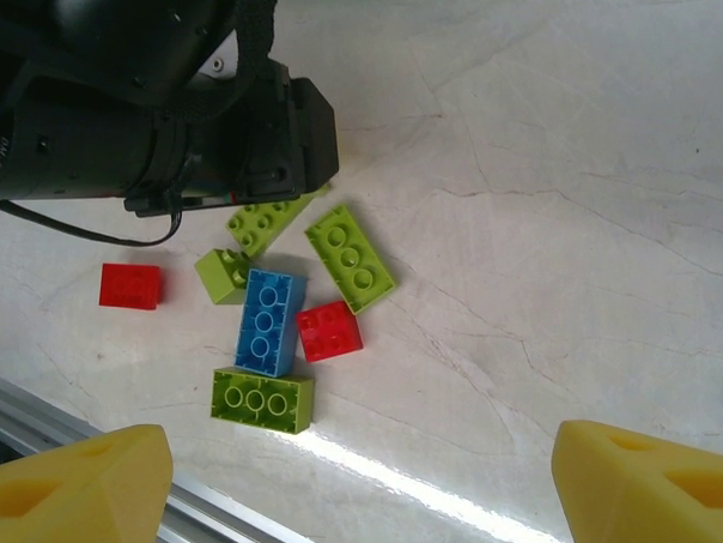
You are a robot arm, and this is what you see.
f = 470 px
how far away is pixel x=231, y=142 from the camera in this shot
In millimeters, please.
Around 207 mm

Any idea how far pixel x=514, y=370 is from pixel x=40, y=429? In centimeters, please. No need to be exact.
Around 39 cm

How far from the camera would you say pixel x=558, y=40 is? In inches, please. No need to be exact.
Around 11 in

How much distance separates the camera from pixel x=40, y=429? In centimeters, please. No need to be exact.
Around 39 cm

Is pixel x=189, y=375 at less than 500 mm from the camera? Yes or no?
Yes

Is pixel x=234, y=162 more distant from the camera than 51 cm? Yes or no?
No

